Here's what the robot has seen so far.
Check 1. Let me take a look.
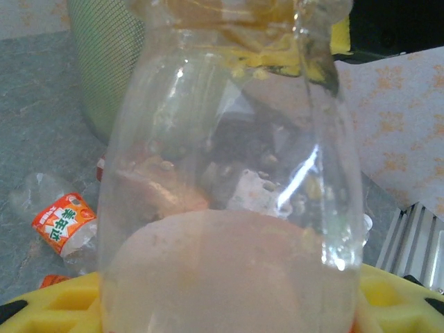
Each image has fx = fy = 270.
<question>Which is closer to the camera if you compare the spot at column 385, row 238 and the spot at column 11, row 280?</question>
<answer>spot at column 11, row 280</answer>
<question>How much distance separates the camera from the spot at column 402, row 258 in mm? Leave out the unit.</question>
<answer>500</answer>
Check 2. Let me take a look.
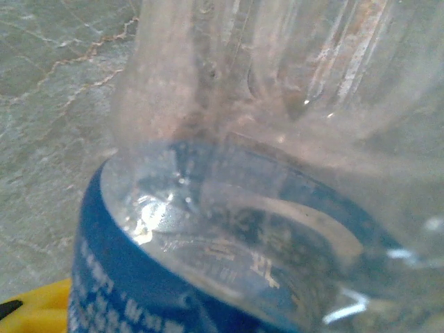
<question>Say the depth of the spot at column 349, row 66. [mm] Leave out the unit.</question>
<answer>86</answer>
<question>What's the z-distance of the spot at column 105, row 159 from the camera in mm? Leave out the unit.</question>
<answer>96</answer>
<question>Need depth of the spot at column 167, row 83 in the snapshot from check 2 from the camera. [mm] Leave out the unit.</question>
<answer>88</answer>
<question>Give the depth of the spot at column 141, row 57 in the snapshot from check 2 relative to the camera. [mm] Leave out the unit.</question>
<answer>87</answer>
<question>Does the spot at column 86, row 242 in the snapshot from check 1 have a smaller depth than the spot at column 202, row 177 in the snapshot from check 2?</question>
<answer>no</answer>
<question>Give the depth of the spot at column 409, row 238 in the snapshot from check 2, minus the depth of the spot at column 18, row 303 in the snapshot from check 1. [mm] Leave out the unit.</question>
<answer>33</answer>
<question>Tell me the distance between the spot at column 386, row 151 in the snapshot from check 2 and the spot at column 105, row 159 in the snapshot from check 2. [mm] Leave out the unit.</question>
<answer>96</answer>
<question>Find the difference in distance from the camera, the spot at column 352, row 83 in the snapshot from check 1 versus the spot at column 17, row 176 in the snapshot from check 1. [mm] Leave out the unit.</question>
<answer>253</answer>
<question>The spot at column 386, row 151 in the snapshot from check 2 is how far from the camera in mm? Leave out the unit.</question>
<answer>91</answer>
